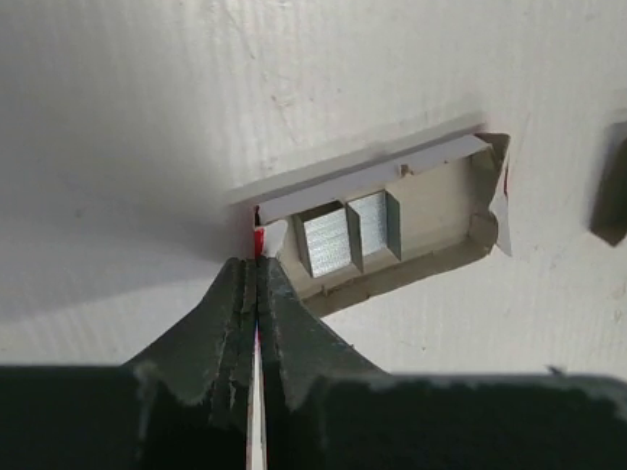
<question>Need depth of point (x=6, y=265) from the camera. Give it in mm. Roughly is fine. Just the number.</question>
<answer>129</answer>
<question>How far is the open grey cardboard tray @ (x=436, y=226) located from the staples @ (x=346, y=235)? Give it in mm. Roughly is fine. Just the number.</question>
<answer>31</answer>
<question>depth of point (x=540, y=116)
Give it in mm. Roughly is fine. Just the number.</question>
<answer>170</answer>
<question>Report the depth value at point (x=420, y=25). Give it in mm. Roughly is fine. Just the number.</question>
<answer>140</answer>
